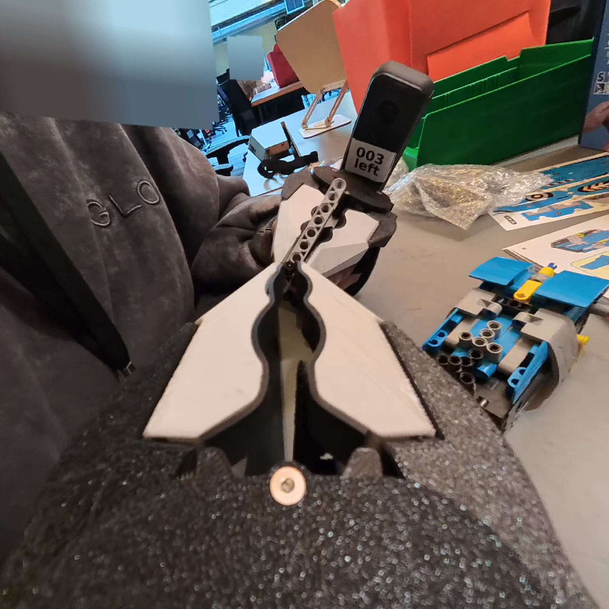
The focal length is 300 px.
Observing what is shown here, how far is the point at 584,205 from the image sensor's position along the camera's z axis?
0.33 m

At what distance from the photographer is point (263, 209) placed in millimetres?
351

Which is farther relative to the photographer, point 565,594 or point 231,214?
point 231,214

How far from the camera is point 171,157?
1.011 feet

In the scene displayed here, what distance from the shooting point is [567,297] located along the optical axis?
17.9 centimetres

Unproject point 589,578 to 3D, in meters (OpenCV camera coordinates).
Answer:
(0.123, 0.118, 0.138)

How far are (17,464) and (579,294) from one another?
1.002ft

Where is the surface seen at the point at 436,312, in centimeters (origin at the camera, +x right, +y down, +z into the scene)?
(11.8, 0.7, 27.3)

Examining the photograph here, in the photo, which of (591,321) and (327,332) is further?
(591,321)

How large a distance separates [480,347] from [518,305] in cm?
4.6

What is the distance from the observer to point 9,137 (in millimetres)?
166

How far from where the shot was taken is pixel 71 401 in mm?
166

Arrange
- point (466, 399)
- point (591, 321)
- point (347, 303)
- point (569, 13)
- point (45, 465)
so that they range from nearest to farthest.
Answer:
1. point (466, 399)
2. point (347, 303)
3. point (45, 465)
4. point (591, 321)
5. point (569, 13)

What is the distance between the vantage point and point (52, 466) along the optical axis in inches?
5.91

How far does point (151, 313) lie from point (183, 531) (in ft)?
0.76

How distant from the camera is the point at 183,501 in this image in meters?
0.05

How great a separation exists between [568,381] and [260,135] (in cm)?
147.4
